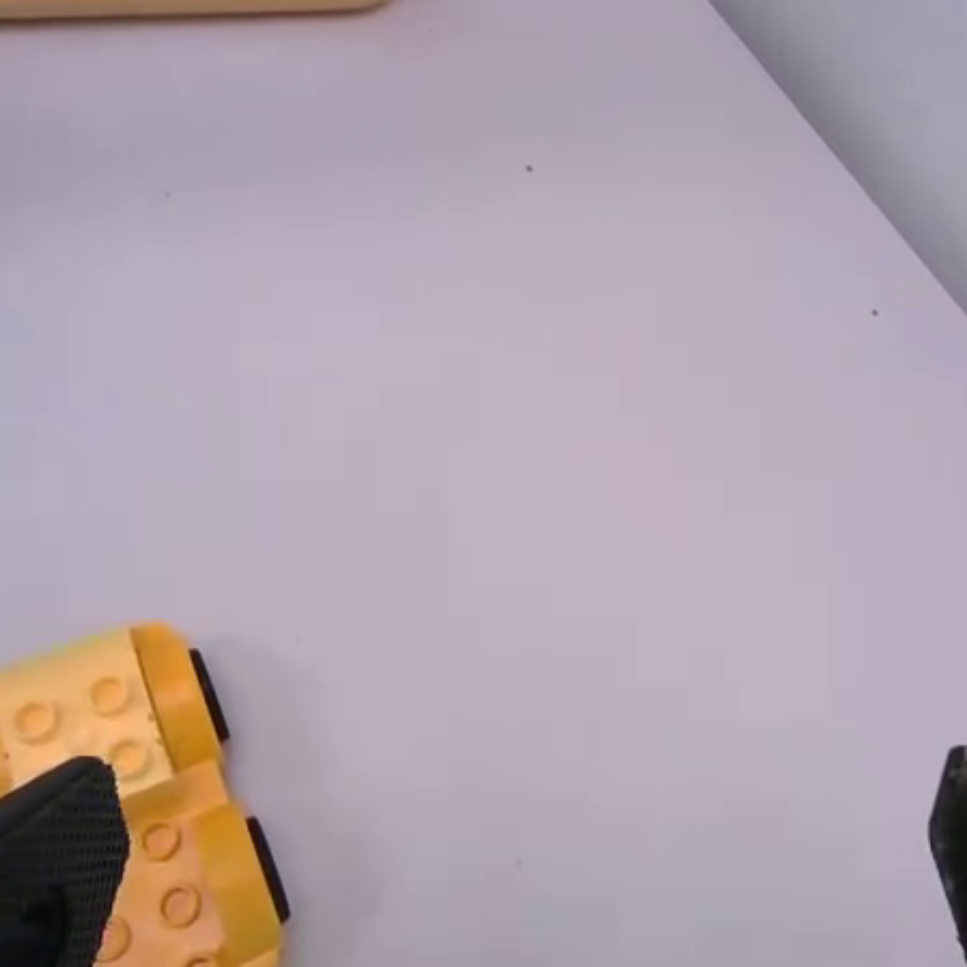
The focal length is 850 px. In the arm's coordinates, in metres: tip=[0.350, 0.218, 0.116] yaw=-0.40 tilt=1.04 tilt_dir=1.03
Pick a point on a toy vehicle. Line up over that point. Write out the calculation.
Toy vehicle: pixel (121, 696)
Where the gripper would land: (393, 930)
Gap right in the picture: about -0.070 m
Gap up in the picture: about 0.043 m
Picture right, in the arm's axes = (cos(yaw), sin(yaw)) = (cos(-0.40), sin(-0.40)) = (0.921, -0.389)
Picture up, in the arm's axes = (-sin(yaw), cos(yaw)) = (0.389, 0.921)
Move = gap right * picture right + gap up * picture up = -0.070 * (0.921, -0.389) + 0.043 * (0.389, 0.921) = (-0.048, 0.067) m
Goal = tip + move = (0.350, 0.218) + (-0.048, 0.067) = (0.302, 0.285) m
Length of the move = sqrt((-0.048)^2 + 0.067^2) = 0.082 m
Lined up to begin with (within 0.02 m)? 0.082 >= 0.02, so no
